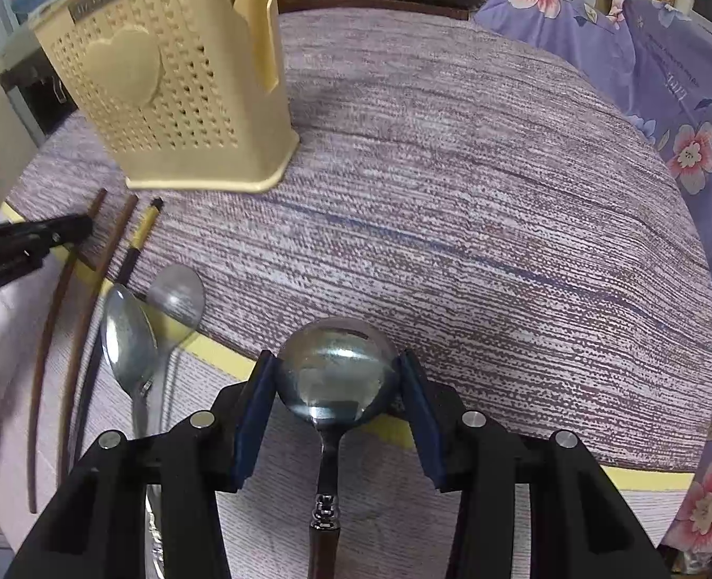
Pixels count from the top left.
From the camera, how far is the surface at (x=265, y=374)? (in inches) 4.1 inches
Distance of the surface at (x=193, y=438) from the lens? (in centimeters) 6.7 centimeters
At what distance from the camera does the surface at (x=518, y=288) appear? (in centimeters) 14.7 centimeters
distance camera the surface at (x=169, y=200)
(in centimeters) 18.5 centimeters
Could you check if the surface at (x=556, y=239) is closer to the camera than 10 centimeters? Nope
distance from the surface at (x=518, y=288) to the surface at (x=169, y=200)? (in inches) 8.5 inches
